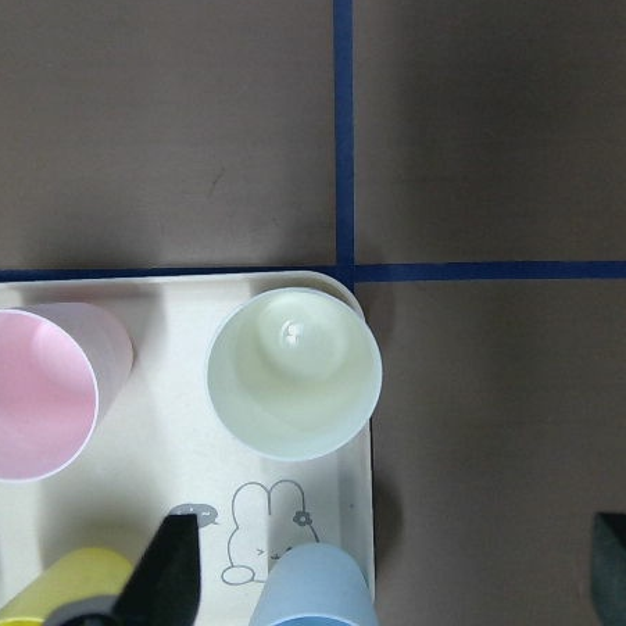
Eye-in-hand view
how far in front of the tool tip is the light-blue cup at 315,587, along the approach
150 mm
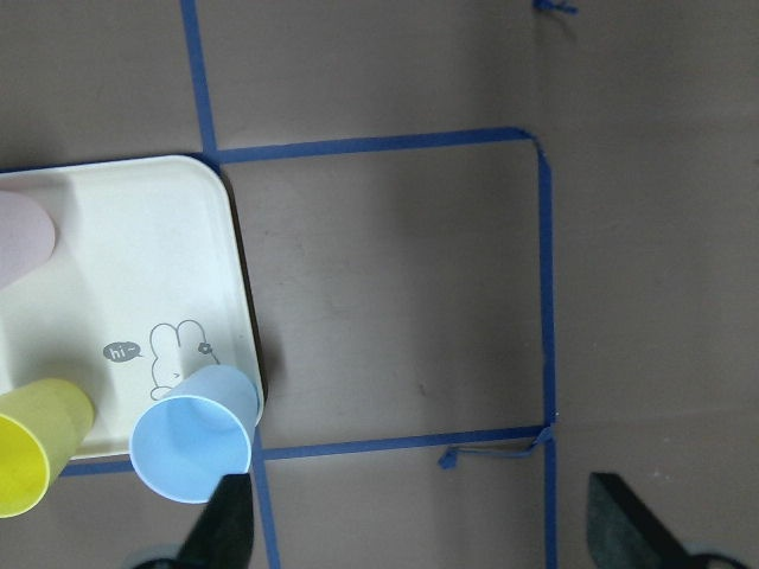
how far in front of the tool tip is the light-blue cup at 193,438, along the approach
242 mm
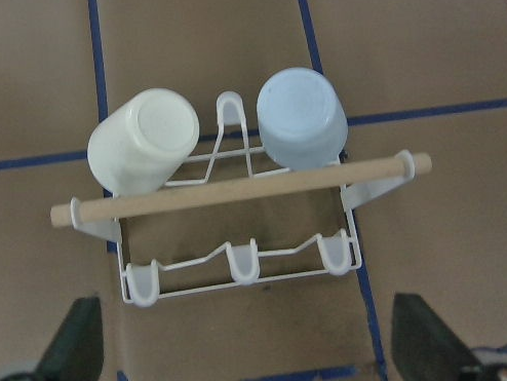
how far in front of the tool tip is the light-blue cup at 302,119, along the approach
195 mm
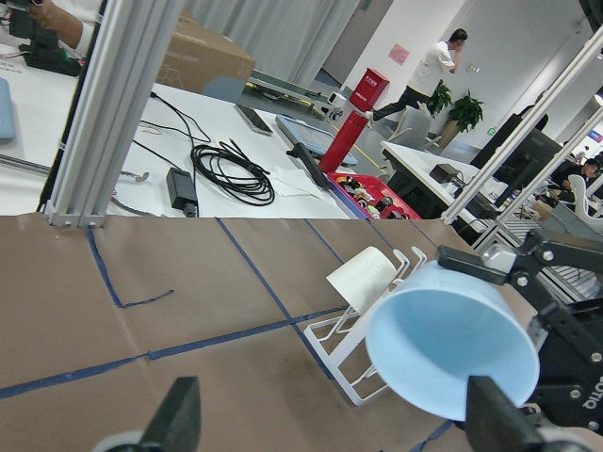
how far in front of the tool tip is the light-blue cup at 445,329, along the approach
141 mm
